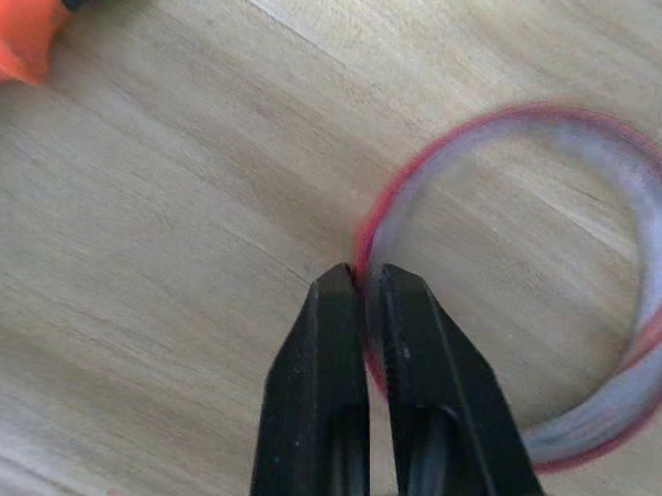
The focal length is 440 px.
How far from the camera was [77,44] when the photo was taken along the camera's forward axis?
0.093 m

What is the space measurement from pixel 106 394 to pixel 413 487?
76 mm

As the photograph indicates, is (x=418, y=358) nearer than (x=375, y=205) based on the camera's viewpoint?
Yes

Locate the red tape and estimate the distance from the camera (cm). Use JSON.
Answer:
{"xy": [602, 254], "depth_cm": 10.7}

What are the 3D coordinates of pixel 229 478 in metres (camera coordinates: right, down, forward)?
(-0.026, 0.058, 0.109)

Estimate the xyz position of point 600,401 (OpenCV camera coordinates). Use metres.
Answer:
(0.067, 0.038, 0.109)

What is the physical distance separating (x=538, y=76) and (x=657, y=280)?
0.059 metres

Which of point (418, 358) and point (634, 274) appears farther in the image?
point (634, 274)

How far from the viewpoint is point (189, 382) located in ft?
0.347

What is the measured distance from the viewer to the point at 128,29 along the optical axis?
0.307ft

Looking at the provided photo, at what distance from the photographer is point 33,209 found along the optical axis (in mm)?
98

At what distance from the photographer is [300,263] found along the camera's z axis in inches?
4.09

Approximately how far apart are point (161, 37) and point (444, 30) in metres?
0.063

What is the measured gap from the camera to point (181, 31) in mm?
95

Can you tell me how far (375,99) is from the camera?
99 mm

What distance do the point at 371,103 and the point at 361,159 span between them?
1.3 centimetres

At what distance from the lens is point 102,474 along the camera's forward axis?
0.350ft
